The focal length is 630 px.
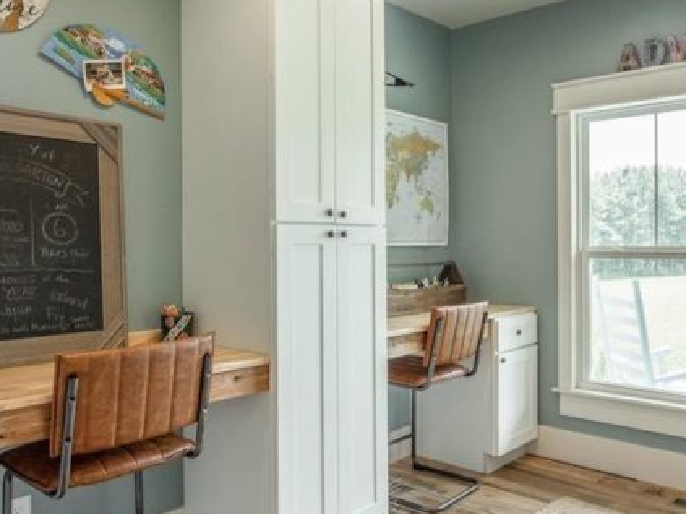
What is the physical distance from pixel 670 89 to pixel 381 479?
7.66ft

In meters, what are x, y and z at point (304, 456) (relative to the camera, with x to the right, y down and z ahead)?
(-0.13, 0.74, 2.37)

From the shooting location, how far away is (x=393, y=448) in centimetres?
357

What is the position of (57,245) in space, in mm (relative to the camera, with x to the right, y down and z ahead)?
(-969, -41, 2269)

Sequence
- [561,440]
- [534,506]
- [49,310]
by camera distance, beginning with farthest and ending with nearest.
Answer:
[561,440], [534,506], [49,310]

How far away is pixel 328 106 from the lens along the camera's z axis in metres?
2.44

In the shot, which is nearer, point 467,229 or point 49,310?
point 49,310

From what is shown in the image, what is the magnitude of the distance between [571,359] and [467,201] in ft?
3.77

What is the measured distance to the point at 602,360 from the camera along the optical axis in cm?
338

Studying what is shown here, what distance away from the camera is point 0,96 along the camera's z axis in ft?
7.19

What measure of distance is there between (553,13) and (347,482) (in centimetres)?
275

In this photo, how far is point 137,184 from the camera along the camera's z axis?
250 cm

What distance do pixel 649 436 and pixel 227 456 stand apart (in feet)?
7.08

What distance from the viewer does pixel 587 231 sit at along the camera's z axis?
135 inches

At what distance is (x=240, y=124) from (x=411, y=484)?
2.03 m

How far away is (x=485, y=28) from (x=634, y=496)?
278 centimetres

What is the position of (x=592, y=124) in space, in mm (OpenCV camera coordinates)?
(1415, -751, 3404)

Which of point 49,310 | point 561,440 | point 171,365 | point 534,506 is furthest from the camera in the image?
point 561,440

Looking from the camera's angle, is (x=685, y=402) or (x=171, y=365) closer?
(x=171, y=365)

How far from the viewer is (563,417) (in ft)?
11.4

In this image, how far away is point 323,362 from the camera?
2.43m

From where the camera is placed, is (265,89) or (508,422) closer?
(265,89)

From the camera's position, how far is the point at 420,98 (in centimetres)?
376
